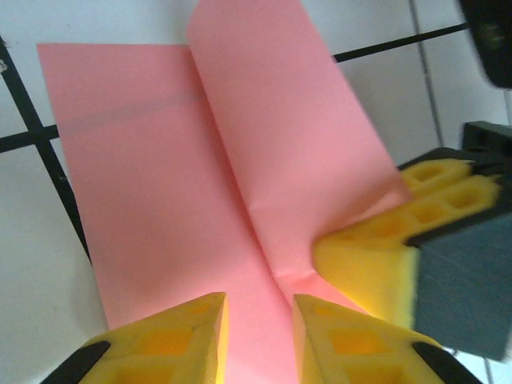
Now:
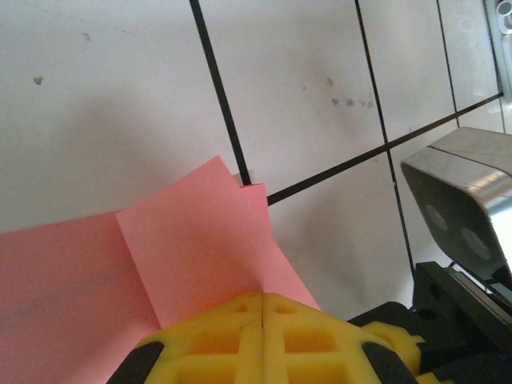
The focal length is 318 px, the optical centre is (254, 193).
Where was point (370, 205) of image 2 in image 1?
[401, 90]
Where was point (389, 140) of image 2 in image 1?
[421, 32]
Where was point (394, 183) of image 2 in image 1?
[426, 75]
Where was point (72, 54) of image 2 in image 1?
out of view
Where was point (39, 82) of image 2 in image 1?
out of view
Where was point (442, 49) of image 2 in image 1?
out of view
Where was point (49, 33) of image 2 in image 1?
out of view
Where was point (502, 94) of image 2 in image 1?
out of view
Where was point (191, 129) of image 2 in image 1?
out of view
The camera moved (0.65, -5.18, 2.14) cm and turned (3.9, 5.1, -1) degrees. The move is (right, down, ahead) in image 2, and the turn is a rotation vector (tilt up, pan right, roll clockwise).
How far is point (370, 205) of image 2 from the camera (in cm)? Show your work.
Match in image 1: (401, 90)
Lens distortion: small
With the camera's turn undone = (401, 90) rotated by (-3.9, -5.1, 1) degrees = (367, 119)
Parallax in y = 119 - 205 = -86 px
Pixels from centre = 119 - 193 = -74 px
Depth = (focal length * move down - pixels from centre * move ahead) / parallax = (318 * (-5.18) - (-74) * 2.14) / (-86) = (-1647.24 - (-158.36)) / (-86) = -1488.88 / (-86) = 17.3 cm
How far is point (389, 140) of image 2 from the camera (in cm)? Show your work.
Match in image 1: (421, 32)
Lens distortion: small
With the camera's turn undone = (421, 32) rotated by (-3.9, -5.1, 1) degrees = (384, 67)
Parallax in y = 67 - 140 = -73 px
Pixels from centre = 67 - 193 = -126 px
Depth = (focal length * move down - pixels from centre * move ahead) / parallax = (318 * (-5.18) - (-126) * 2.14) / (-73) = (-1647.24 - (-269.64)) / (-73) = -1377.6 / (-73) = 18.9 cm
